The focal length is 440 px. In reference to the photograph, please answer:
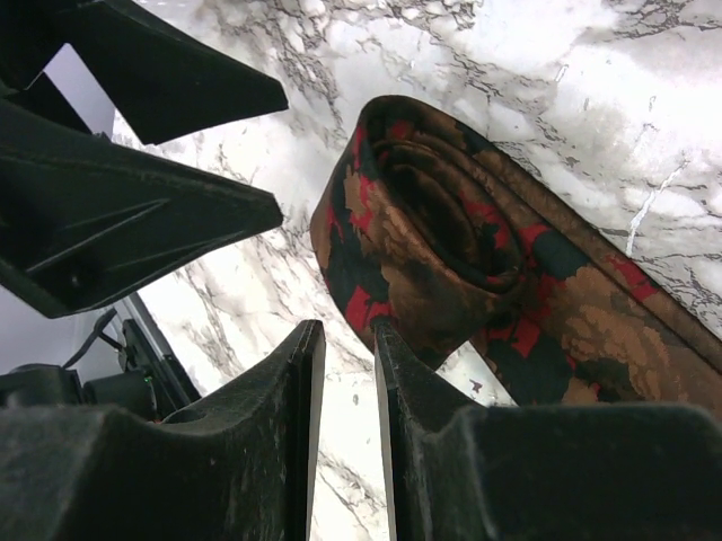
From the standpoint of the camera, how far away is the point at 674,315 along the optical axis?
144 millimetres

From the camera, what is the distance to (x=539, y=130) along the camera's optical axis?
177 mm

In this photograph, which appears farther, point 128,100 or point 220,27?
point 220,27

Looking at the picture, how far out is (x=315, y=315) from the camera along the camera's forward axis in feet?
0.933

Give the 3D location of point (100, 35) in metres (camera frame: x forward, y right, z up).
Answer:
(0.179, -0.108, 0.098)

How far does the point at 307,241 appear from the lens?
0.284 metres

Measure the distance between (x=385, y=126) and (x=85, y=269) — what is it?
125mm

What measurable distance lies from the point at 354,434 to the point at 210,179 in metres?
0.186

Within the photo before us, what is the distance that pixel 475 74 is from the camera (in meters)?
0.194

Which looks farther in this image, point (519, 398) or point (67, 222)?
point (519, 398)

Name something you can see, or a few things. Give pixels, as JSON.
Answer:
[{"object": "loose roll", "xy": [434, 231]}]

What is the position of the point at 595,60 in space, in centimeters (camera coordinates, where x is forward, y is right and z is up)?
(16.0, 8.5, 7.8)

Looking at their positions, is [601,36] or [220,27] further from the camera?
[220,27]

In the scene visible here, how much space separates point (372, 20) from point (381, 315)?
0.163m

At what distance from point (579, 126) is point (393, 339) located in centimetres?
11.4

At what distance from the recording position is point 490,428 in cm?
3.2

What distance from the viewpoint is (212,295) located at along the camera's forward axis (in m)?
0.378

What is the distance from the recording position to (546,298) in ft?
0.554
